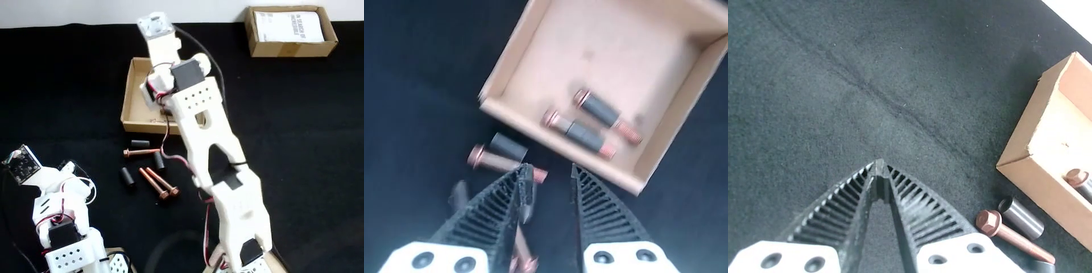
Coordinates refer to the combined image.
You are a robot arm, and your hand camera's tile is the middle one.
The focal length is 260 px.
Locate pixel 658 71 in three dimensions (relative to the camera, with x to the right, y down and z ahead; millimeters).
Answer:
(113, -59, 253)

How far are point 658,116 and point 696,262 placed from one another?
15.1 centimetres

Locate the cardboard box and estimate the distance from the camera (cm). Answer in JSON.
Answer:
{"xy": [623, 49], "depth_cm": 25.6}

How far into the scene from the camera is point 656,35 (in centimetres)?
25.3

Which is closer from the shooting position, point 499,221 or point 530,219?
point 499,221

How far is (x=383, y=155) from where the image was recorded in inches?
10.97

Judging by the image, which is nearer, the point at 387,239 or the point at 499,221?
the point at 499,221

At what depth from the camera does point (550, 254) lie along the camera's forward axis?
26.6 centimetres

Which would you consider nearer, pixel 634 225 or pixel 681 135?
pixel 634 225

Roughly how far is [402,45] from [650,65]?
0.846 feet

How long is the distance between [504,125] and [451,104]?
6.1 centimetres

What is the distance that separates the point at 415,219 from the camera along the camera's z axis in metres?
0.276

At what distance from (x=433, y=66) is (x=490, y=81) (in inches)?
3.68

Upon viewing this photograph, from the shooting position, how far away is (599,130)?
25.8 centimetres

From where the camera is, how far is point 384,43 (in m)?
0.278

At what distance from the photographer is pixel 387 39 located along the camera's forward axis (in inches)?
10.96

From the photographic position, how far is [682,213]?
25.6cm

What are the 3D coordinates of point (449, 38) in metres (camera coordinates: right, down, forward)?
(-0.098, -0.099, 0.273)
